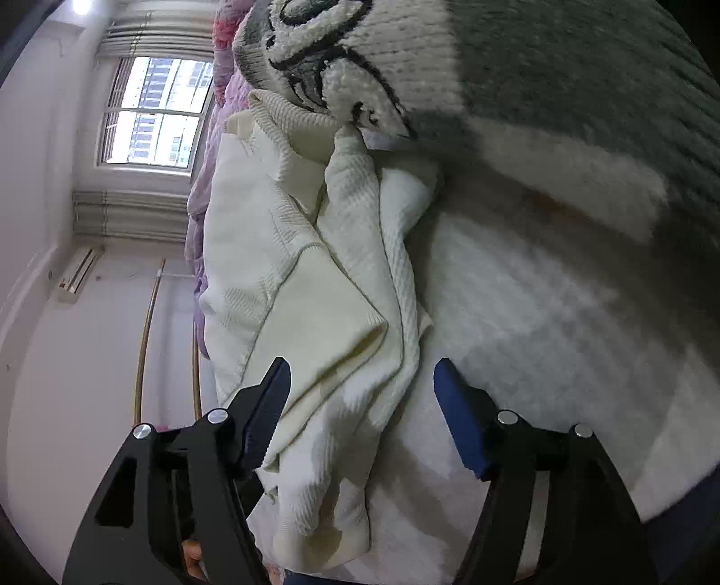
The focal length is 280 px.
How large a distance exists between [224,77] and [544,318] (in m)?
0.90

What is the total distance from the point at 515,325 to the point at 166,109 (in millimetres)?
3414

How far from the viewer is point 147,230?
8.258 feet

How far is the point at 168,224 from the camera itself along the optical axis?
2601 mm

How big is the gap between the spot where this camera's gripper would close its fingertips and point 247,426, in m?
0.06

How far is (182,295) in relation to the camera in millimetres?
2644

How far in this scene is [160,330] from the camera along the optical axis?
2.20 metres

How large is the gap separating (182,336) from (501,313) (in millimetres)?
2817

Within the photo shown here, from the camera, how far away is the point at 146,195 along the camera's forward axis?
2.27m

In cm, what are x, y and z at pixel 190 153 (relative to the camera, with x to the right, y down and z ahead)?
(-184.0, -157.9, 234.9)

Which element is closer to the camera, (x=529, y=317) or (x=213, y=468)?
(x=213, y=468)

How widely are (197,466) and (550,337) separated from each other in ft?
0.43

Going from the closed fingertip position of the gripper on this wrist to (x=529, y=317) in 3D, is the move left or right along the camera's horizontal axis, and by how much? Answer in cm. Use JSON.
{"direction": "right", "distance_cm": 7.1}

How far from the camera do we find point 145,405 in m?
1.60

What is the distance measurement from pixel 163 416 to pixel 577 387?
2.39 m

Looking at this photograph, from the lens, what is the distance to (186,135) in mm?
2219

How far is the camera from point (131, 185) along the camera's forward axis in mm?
2178

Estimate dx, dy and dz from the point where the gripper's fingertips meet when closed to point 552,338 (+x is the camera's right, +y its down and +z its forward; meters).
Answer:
(0.077, -0.020, -0.037)

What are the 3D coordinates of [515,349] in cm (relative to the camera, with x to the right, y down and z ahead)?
(6.8, 2.2, 10.7)

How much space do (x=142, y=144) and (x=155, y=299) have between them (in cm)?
176.1

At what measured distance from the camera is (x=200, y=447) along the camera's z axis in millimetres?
66

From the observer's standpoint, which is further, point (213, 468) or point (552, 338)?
point (552, 338)

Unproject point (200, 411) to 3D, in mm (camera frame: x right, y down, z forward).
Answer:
(-1060, 756, 1550)
